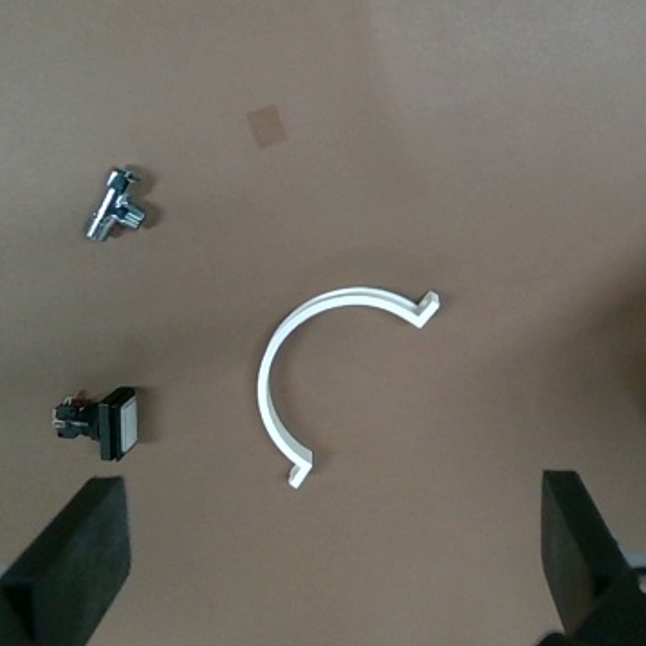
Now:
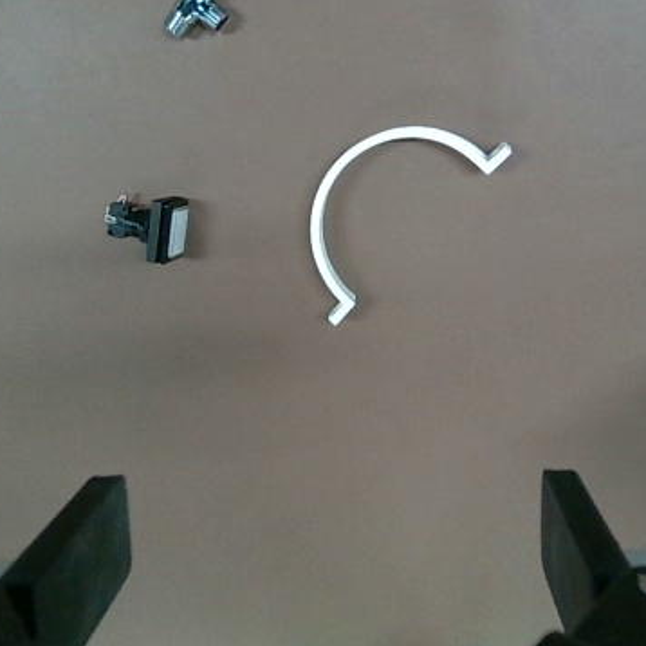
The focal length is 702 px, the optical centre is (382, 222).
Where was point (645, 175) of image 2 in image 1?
[566, 300]
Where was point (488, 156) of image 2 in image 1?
[418, 307]
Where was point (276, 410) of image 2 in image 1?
[251, 572]
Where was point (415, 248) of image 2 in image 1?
[362, 399]
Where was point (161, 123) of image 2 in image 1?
[95, 321]
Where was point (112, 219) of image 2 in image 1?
[61, 422]
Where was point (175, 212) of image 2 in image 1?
[123, 408]
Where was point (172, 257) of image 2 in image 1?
[125, 450]
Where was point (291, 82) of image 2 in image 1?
[218, 264]
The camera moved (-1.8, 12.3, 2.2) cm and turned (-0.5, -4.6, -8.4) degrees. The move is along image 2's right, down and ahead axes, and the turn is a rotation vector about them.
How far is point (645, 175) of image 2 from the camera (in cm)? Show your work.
In image 1: (566, 300)
Lens distortion: small
Without the rotation = (566, 300) rotated by (0.5, 4.6, 8.4) degrees = (614, 326)
Disparity in y = 326 - 175 = 151 px
Pixels from centre = 326 - 222 = 104 px
Depth = (focal length * move down - pixels from centre * move ahead) / disparity = (702 * 12.3 - 104 * 2.2) / 151 = (8634.6 - 228.8) / 151 = 8405.8 / 151 = 55.7 cm
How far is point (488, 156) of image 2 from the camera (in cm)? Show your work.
In image 1: (418, 307)
Lens distortion: small
Without the rotation = (418, 307) rotated by (0.5, 4.6, 8.4) degrees = (462, 310)
Disparity in y = 310 - 156 = 154 px
Pixels from centre = 310 - 222 = 88 px
Depth = (focal length * move down - pixels from centre * move ahead) / disparity = (702 * 12.3 - 88 * 2.2) / 154 = (8634.6 - 193.6) / 154 = 8441 / 154 = 54.8 cm
